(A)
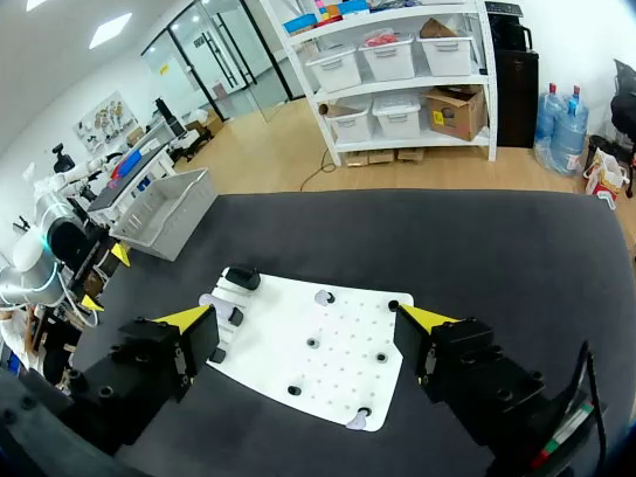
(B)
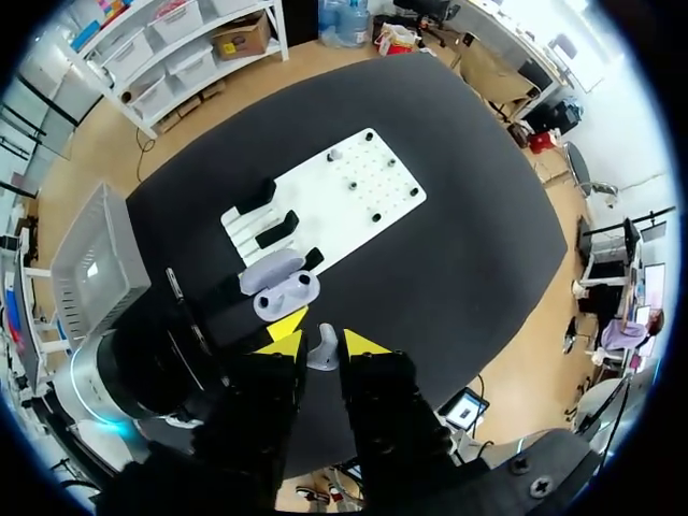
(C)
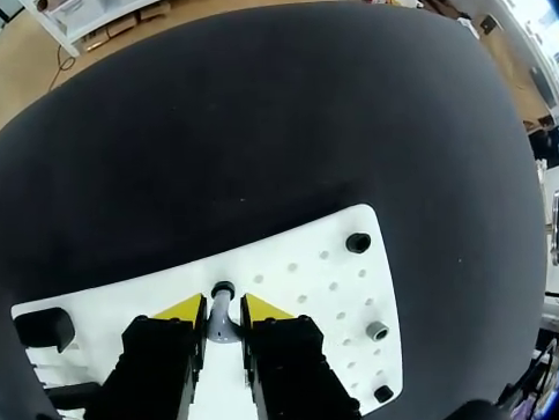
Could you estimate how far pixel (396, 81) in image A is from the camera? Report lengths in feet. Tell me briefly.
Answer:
Somewhere near 3.7 ft.
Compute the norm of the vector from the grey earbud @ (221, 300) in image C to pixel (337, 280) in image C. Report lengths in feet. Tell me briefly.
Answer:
Best guess: 0.2 ft.
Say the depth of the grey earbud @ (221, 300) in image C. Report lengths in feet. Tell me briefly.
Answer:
0.3 ft.
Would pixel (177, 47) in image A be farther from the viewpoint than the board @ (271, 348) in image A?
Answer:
yes
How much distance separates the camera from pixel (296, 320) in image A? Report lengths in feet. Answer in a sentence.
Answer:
I'd say 1.0 ft.
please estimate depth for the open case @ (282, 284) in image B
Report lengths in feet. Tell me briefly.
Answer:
Roughly 0.5 ft.
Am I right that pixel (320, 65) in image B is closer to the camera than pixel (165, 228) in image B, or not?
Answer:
no
